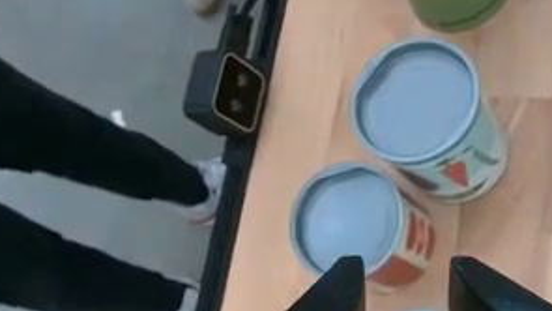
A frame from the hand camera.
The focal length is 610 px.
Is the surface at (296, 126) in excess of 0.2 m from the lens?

yep

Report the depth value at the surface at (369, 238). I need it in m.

0.302 m

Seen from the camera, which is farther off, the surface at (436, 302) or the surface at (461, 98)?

the surface at (436, 302)

